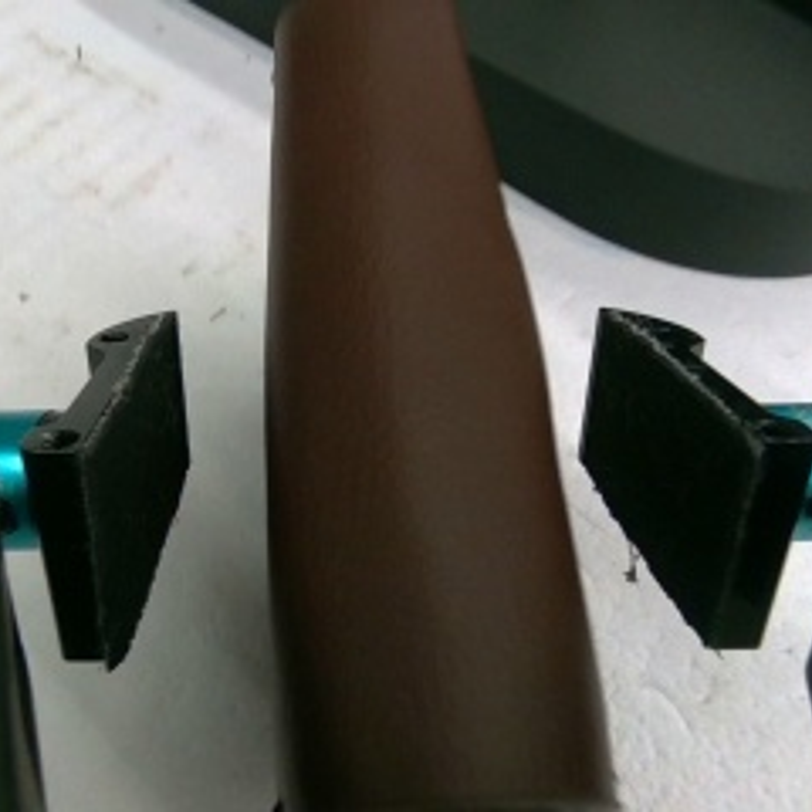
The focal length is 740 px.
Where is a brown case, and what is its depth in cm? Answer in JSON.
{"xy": [417, 458], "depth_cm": 7.1}
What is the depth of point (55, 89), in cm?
20.2
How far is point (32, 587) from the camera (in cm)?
12.9
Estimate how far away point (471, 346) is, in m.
0.079
